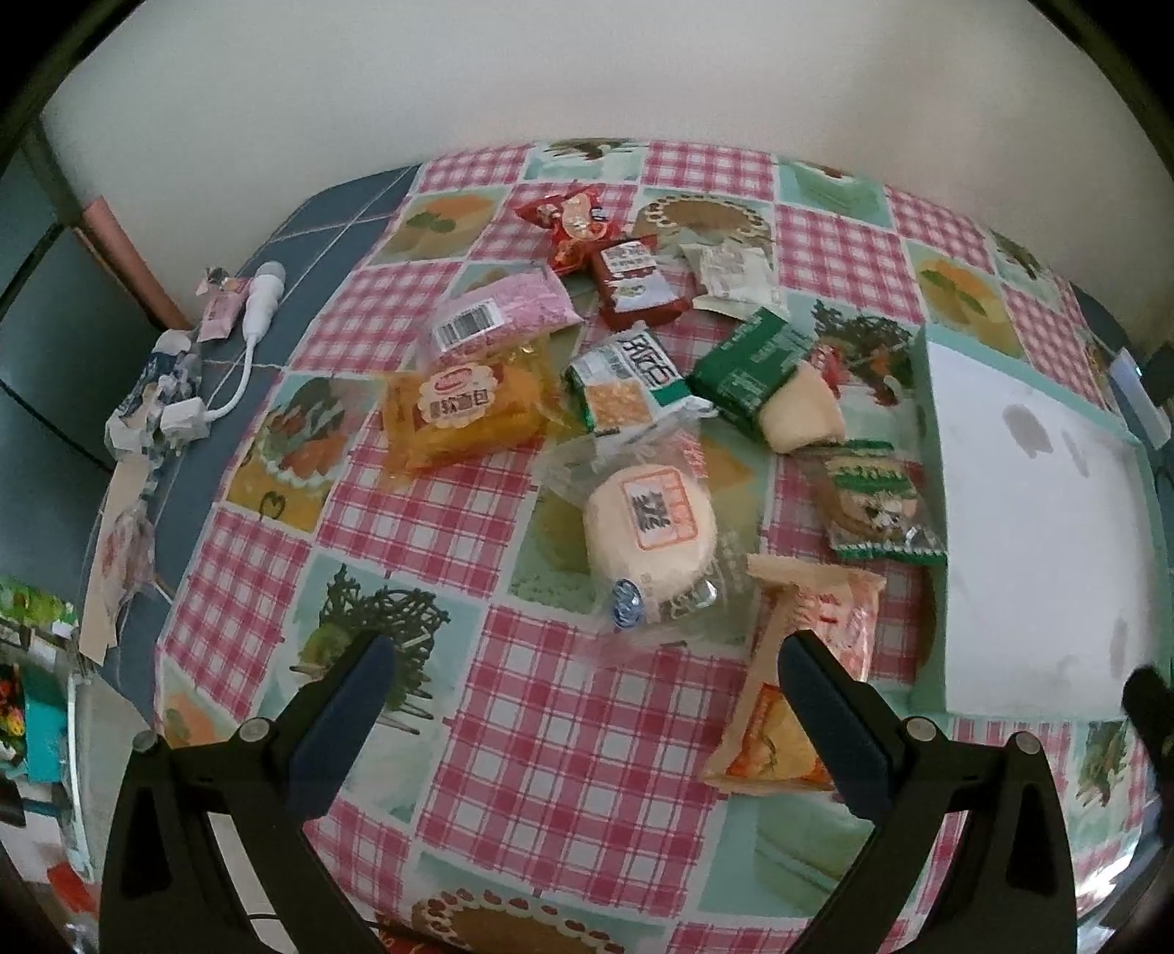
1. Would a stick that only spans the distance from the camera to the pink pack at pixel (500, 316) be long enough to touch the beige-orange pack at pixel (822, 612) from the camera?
Yes.
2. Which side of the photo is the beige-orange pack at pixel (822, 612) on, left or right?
Right.
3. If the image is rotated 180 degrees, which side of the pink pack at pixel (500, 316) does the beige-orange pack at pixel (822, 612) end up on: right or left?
Left.
